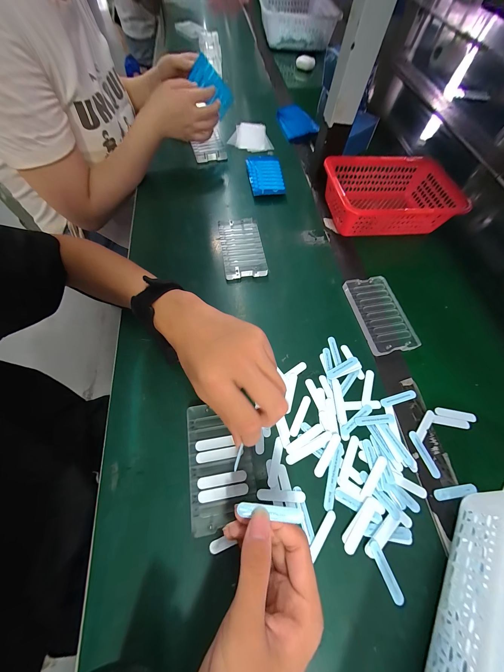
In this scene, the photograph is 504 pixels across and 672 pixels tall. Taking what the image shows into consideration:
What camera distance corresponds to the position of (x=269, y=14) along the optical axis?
0.716m

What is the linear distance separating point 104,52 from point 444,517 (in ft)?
2.772

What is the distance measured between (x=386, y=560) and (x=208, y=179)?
2.107 ft

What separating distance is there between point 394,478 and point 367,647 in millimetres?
141

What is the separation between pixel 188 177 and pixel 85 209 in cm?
21.3

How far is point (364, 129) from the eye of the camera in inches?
19.68

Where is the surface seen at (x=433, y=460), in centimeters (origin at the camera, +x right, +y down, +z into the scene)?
(21.0, 14.4, 26.6)

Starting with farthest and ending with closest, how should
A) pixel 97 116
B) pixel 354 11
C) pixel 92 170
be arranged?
pixel 92 170, pixel 97 116, pixel 354 11

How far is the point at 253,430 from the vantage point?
0.565 ft

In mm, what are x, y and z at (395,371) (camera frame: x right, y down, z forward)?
(193, 48, 310)

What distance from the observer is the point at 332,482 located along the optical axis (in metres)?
0.253

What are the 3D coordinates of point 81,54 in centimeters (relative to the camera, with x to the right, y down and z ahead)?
(-25.4, -42.1, 34.3)

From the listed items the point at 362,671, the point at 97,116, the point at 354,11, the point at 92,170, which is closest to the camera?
the point at 362,671

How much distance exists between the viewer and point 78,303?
1.158 meters

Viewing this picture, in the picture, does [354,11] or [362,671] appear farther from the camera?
[354,11]

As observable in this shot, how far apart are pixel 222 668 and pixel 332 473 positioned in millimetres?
167

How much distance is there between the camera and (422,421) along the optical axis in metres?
0.284

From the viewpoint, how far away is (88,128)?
37.9 centimetres

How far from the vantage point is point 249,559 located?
0.518ft

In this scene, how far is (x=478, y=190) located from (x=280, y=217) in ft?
4.430

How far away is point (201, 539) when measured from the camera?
0.748ft

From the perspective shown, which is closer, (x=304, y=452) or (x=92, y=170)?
(x=304, y=452)

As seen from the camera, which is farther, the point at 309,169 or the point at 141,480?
the point at 309,169
